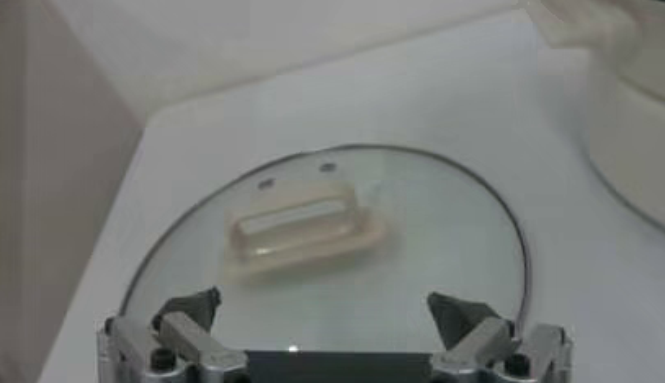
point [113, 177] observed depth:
0.735m
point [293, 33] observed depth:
0.621m
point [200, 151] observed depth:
0.553m
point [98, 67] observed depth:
0.639m
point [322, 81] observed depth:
0.600m
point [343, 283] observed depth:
0.366m
